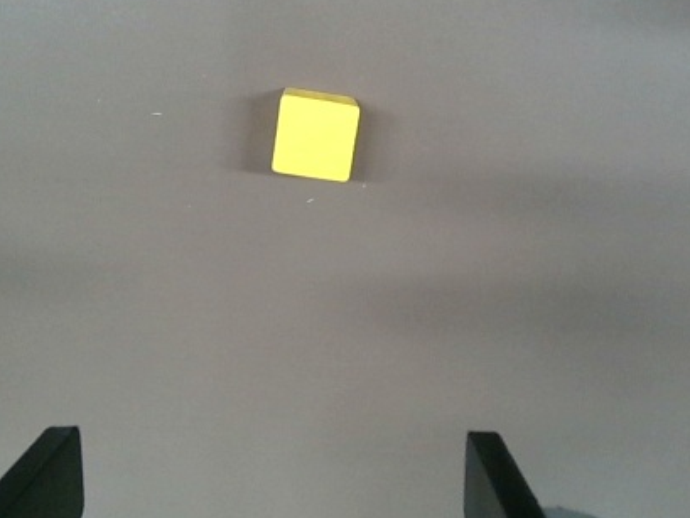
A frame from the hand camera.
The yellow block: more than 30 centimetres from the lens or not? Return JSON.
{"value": true}
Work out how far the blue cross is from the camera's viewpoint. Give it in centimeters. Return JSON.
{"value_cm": null}
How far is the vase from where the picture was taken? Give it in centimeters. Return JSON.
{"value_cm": null}
